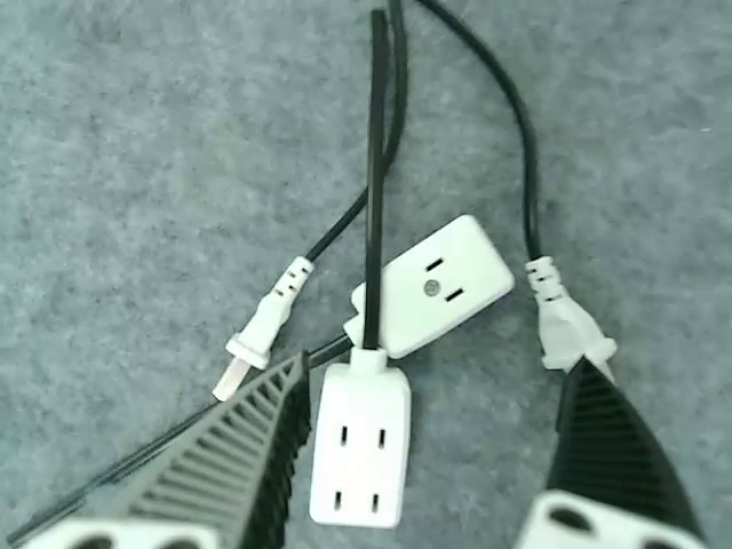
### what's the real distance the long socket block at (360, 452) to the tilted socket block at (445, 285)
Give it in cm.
6.2 cm

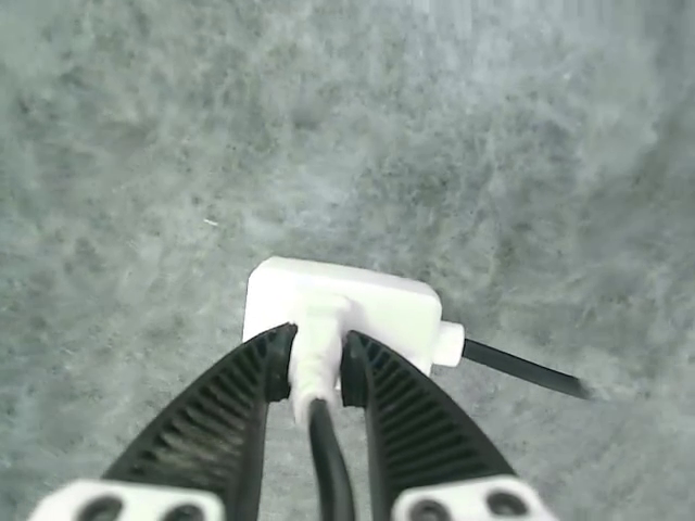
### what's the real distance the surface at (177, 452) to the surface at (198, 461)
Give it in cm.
0.4 cm

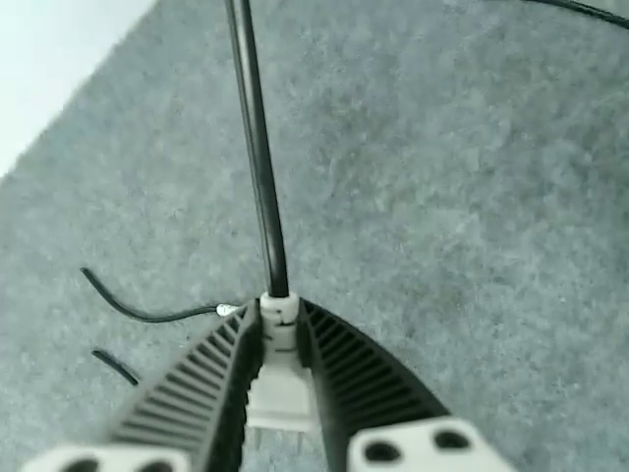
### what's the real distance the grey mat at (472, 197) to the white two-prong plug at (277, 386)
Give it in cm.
21.2 cm

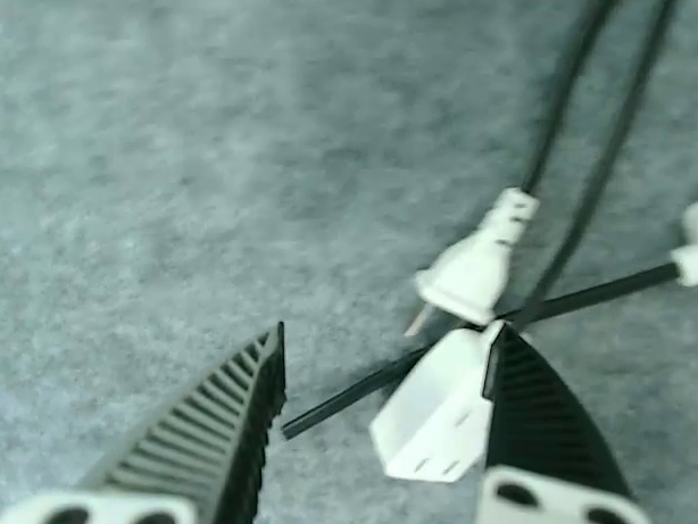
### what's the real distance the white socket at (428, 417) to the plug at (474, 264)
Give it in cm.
4.9 cm

